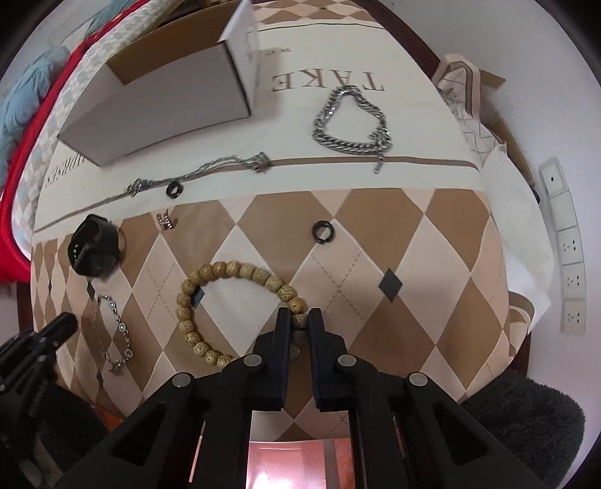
The camera sees the spot at (455, 127) at a depth of fourteen centimetres.
Of the spot at (147, 160) and the spot at (421, 344), the one nearer the lens is the spot at (421, 344).
Along the camera's viewing axis, the spot at (390, 75) is fifteen centimetres out.
The spot at (194, 184) has a depth from the camera of fifteen centimetres.
The estimated depth of the spot at (439, 213) from the camera is thirteen centimetres.
Measured point to point, the spot at (194, 184) and the spot at (390, 75) are twenty centimetres apart.
